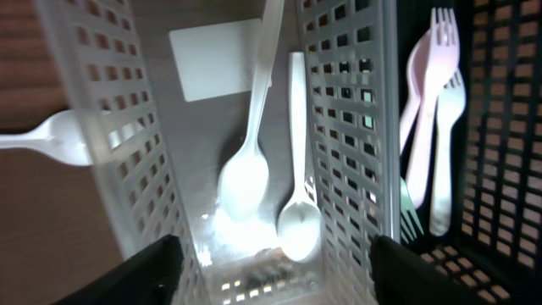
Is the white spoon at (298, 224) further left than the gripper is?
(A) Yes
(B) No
B

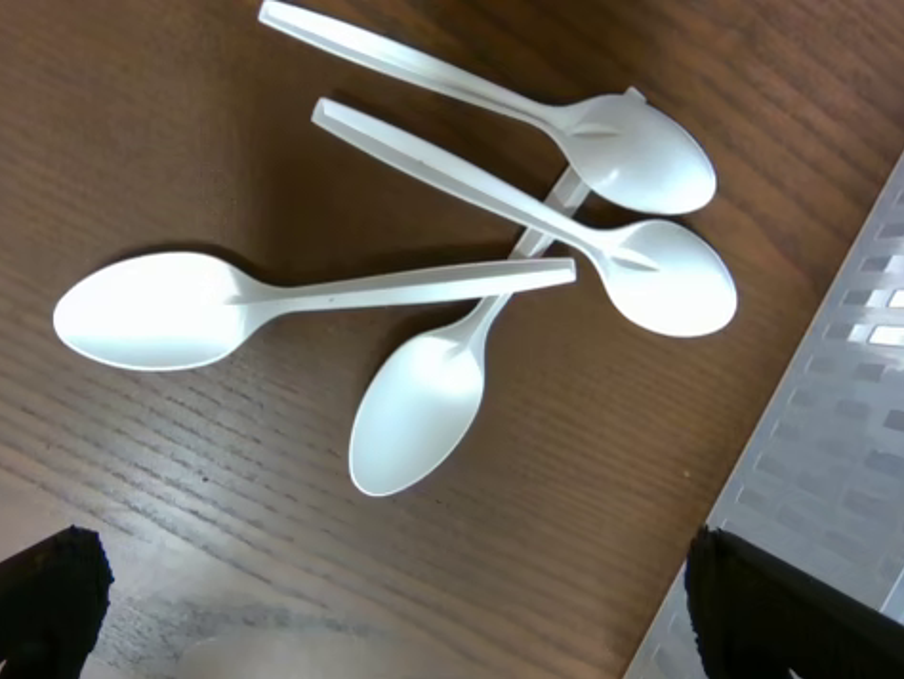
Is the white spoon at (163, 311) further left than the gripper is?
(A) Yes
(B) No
A

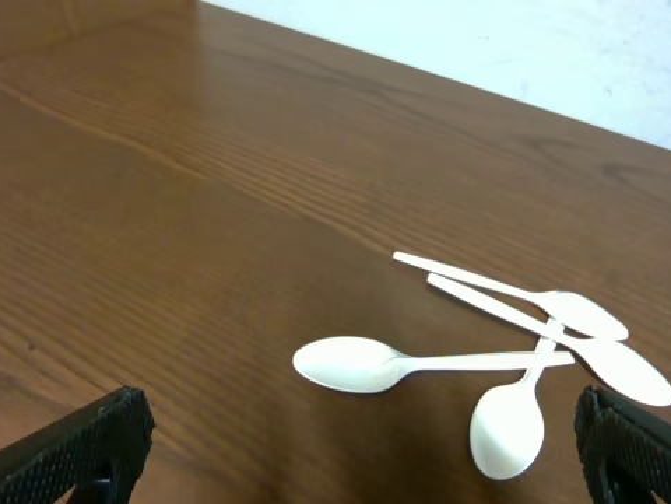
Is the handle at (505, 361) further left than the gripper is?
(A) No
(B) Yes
A

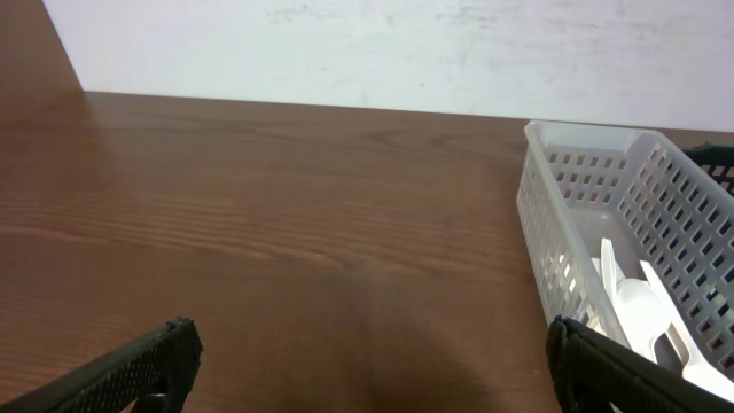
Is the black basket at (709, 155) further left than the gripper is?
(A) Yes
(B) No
B

